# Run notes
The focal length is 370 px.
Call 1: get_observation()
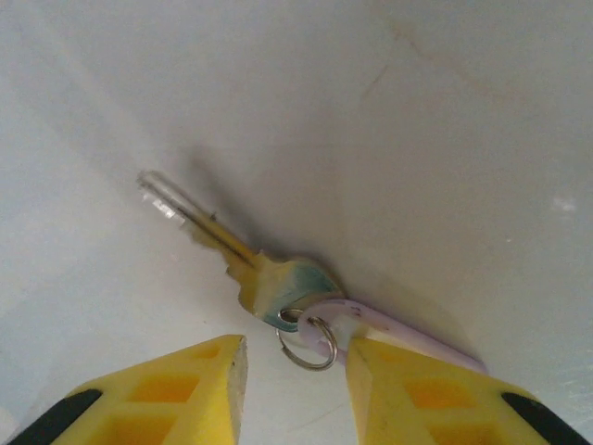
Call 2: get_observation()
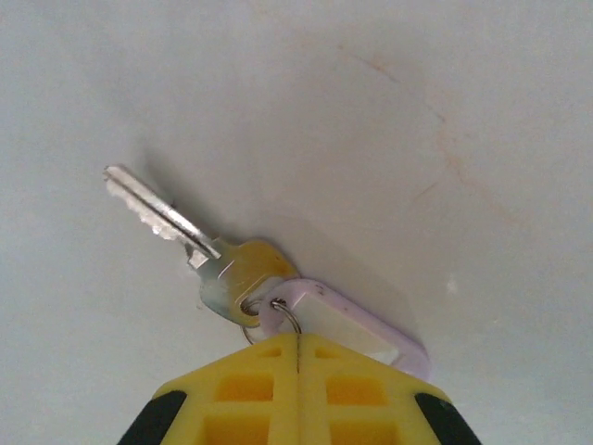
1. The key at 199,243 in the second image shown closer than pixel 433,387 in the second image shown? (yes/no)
No.
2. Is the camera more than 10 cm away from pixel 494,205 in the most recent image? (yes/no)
No.
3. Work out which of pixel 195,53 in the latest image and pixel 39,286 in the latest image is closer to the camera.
Pixel 195,53 in the latest image is the nearer one.
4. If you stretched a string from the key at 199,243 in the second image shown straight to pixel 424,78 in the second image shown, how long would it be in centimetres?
6.2 cm or so.
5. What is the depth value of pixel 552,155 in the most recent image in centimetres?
Maybe 7.4 cm.
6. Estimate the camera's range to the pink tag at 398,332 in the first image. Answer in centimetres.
Estimated at 8.3 cm.
